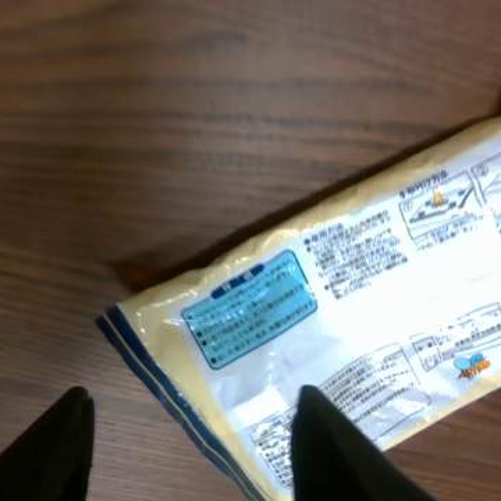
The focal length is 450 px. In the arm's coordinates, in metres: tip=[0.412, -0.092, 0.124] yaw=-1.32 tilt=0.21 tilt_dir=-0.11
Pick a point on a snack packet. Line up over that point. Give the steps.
Snack packet: pixel (397, 299)
Going straight down, the gripper lands at: (161, 251)
Error right in the picture: about 0.108 m
Error up in the picture: about -0.016 m
Picture right, in the arm's axes = (cos(yaw), sin(yaw)) = (cos(-1.32), sin(-1.32)) = (0.248, -0.969)
Picture up, in the arm's axes = (-sin(yaw), cos(yaw)) = (0.969, 0.248)
Move = error right * picture right + error up * picture up = 0.108 * (0.248, -0.969) + (-0.016) * (0.969, 0.248) = (0.011, -0.109) m
Target = tip + move = (0.412, -0.092) + (0.011, -0.109) = (0.423, -0.201) m
Distance to move = sqrt(0.011^2 + (-0.109)^2) = 0.110 m
Lined up to begin with (within 0.02 m)? 0.110 >= 0.02, so no
